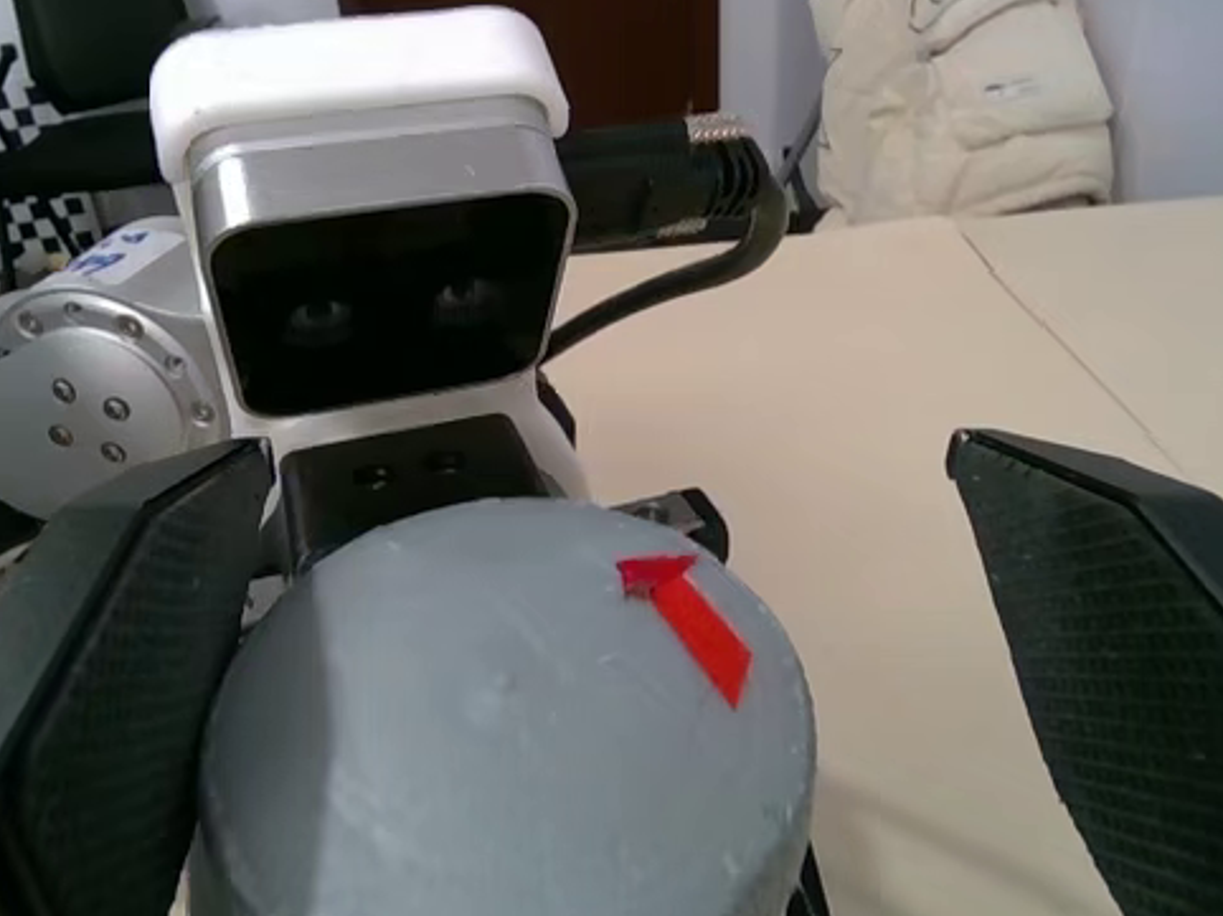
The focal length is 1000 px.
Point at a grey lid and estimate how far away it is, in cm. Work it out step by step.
Pixel: (480, 785)
Opposite edges: (206, 749), (813, 749)
Size in the image = 813 - 206 = 607 px
Actual size ≈ 4.7 cm
Depth = focal length * actual size / size in the image = 1000 * 4.7 / 607 = 7.7 cm
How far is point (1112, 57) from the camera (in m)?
1.011
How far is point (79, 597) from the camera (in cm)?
6.4
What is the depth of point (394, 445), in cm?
13.9
